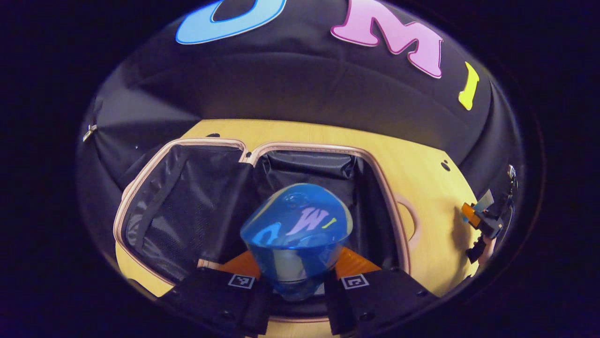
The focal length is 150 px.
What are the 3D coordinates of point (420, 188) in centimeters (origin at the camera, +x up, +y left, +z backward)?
(-5.1, -31.9, -30.0)

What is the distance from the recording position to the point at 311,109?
1.249 feet

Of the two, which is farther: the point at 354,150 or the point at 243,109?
the point at 243,109

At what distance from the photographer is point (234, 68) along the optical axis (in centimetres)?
25.3

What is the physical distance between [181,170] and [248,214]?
172 millimetres

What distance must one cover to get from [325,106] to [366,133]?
0.176 meters

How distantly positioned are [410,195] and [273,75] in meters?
0.460

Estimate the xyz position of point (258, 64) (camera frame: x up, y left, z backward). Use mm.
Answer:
(280, 95, -251)

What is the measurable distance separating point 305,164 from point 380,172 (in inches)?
5.28

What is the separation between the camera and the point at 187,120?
15.85 inches

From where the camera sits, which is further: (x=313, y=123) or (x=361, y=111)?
(x=313, y=123)

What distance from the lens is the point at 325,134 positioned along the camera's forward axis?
16.36 inches

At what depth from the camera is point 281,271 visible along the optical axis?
7.0 cm

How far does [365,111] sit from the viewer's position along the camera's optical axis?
36.6 centimetres

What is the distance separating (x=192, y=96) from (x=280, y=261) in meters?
0.501

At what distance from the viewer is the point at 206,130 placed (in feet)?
1.350

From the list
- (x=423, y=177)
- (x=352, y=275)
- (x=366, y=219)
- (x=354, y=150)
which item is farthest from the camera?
(x=423, y=177)

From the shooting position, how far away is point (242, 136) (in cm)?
39.4

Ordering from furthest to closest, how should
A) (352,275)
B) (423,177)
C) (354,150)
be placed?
1. (423,177)
2. (354,150)
3. (352,275)

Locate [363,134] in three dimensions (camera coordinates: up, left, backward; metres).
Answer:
(0.132, -0.202, -0.433)

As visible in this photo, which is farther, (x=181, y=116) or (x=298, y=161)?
(x=181, y=116)

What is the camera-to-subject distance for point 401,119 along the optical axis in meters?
0.369

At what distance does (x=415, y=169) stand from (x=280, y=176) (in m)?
0.388
